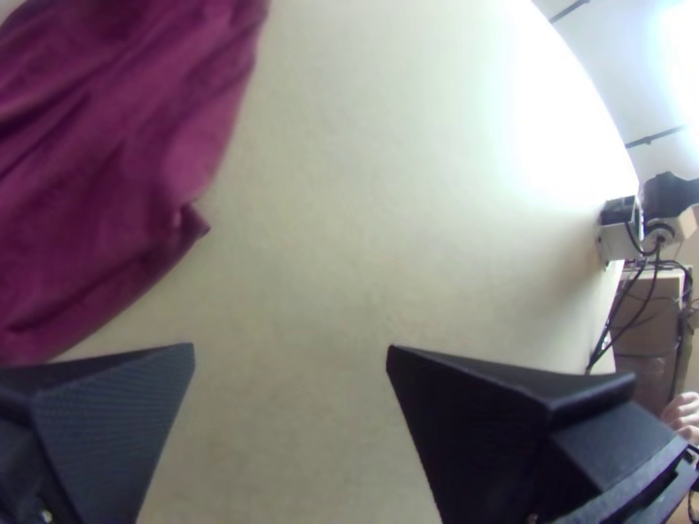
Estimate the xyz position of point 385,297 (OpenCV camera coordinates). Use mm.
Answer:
(25, 23, 223)

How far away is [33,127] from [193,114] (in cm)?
11.2

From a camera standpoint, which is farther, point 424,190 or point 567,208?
point 567,208

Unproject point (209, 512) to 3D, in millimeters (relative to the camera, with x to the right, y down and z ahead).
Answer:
(-87, 174, 167)

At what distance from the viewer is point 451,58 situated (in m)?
0.272

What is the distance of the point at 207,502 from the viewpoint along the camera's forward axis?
0.549ft

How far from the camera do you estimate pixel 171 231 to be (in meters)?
0.160

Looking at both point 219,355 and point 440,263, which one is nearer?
point 219,355

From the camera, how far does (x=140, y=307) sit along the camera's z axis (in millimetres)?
164

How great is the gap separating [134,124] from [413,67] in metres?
0.223

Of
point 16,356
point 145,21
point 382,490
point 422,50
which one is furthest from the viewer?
point 422,50

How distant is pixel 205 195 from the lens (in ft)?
0.597

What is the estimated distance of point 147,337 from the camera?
164mm

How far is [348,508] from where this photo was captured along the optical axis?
0.205m

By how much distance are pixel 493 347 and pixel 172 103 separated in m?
0.302

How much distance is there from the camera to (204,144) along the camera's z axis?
0.175 m

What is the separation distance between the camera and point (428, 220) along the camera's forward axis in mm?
241

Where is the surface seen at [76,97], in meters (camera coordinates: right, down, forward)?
(-0.168, -0.110, 0.141)

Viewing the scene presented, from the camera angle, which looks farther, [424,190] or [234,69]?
[424,190]

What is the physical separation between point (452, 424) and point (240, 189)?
0.171 meters

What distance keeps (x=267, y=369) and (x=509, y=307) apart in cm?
21.0

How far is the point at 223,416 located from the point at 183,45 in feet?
0.805

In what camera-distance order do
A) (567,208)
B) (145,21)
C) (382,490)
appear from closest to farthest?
(145,21) → (382,490) → (567,208)
